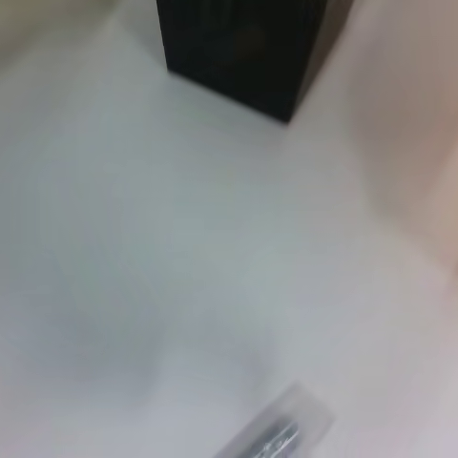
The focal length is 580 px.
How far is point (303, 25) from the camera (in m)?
0.21
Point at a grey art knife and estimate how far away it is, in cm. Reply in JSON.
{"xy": [269, 442], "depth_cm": 25.8}
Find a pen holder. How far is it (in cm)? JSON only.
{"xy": [240, 49], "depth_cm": 25.0}
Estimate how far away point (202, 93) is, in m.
0.30
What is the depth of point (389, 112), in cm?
29.4
